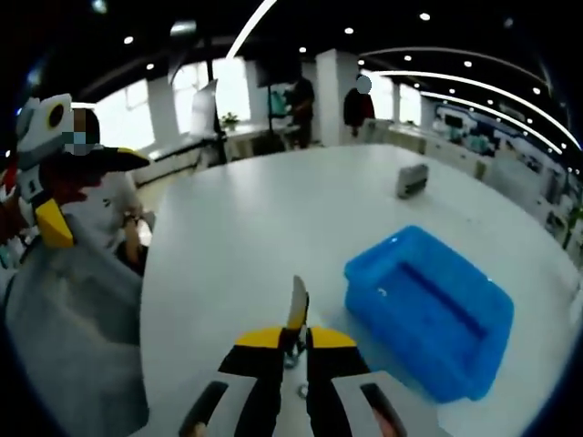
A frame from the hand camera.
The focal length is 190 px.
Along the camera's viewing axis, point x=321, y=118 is 3.7 metres out.
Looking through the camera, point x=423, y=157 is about 0.8 metres away.
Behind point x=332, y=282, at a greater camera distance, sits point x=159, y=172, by 2.9 metres.
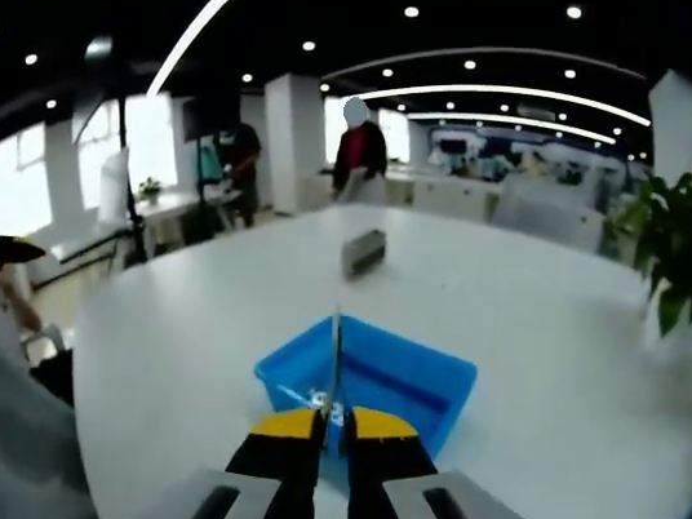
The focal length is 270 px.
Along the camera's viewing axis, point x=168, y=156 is 3.2 metres out.
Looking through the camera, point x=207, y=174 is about 1.6 metres away.
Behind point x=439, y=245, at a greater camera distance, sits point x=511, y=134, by 3.4 metres.
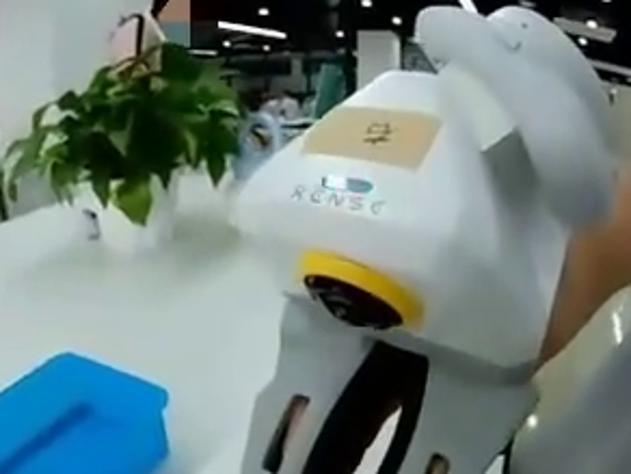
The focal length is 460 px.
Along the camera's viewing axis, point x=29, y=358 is 0.4 metres out.
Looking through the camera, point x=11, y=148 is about 0.6 metres away.
